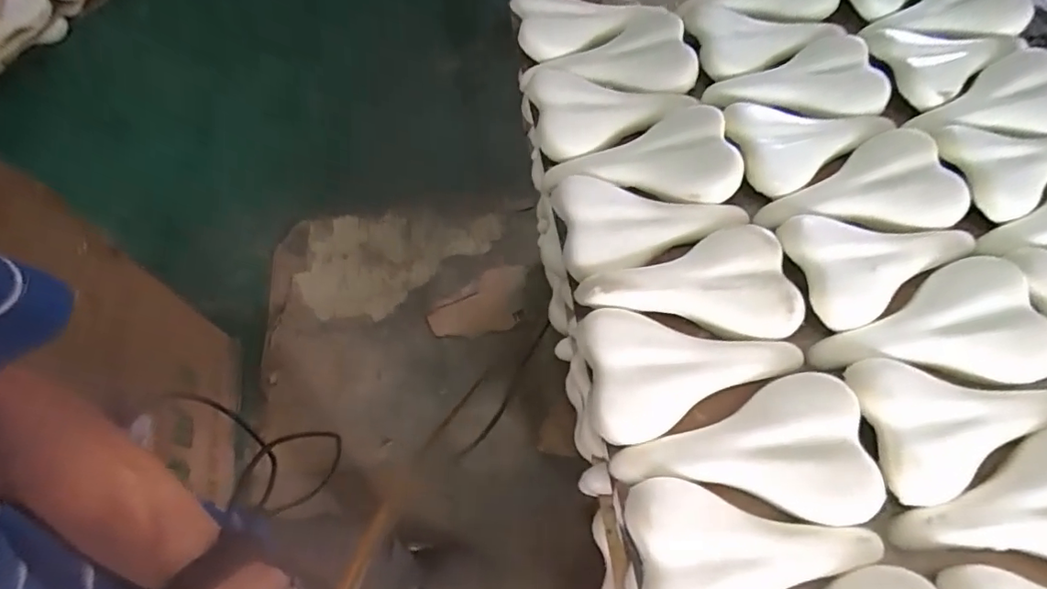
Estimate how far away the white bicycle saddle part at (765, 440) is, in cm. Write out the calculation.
Edges: (620, 450), (882, 506)
True size ≈ 28.8 cm
Size in pixels = √((882 - 620)² + (506 - 450)²) = 268 px
Focal length ≈ 550 px
Depth = focal length · true size / size in pixels = 550 · 28.8 / 268 = 59.1 cm
